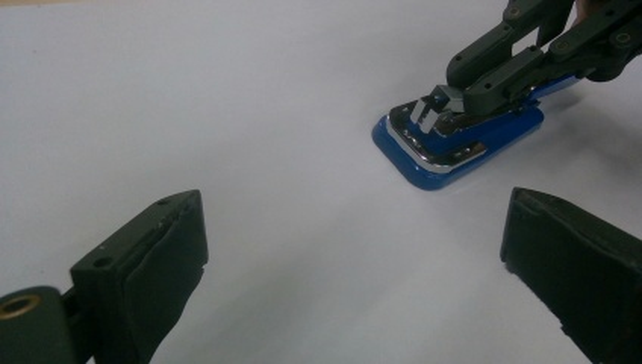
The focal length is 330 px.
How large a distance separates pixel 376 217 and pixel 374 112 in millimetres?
85

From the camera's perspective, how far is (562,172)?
0.224 meters

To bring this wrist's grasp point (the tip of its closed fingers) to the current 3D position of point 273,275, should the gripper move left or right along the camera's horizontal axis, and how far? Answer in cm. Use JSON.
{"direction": "left", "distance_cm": 3.1}

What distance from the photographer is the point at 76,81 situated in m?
0.197

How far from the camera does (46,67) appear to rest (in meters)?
0.199

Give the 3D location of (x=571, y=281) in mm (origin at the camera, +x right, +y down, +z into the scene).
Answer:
(53, 21, 68)

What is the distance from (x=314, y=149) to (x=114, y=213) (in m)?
0.108

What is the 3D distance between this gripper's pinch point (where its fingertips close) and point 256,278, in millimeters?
60

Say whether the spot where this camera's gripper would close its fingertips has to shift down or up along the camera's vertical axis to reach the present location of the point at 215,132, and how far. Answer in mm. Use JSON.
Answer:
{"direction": "up", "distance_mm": 36}

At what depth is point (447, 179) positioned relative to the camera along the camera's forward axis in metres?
0.190

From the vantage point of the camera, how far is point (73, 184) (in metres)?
0.156

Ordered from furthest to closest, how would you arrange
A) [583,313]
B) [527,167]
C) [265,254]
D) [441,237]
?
1. [527,167]
2. [441,237]
3. [265,254]
4. [583,313]

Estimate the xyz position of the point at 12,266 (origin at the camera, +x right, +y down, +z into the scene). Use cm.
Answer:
(-12.3, 3.3, 13.0)

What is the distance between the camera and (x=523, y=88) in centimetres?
16.9

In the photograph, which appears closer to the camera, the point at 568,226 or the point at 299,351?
the point at 568,226

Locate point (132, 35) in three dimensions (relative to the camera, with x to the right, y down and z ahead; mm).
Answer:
(-135, -104, 233)

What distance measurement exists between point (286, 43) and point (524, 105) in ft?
0.594

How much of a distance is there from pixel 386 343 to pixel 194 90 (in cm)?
18.2

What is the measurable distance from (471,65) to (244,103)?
135 millimetres

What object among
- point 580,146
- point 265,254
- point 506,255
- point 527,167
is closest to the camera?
point 506,255

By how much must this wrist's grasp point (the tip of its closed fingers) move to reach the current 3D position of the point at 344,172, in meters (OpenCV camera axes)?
(0.004, -0.013, 0.076)

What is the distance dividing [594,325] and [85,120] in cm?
22.6

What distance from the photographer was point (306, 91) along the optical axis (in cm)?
22.8

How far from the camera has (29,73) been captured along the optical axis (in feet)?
0.635

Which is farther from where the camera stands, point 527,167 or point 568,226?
point 527,167

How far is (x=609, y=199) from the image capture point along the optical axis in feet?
0.710

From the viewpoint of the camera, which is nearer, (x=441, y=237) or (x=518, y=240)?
(x=518, y=240)
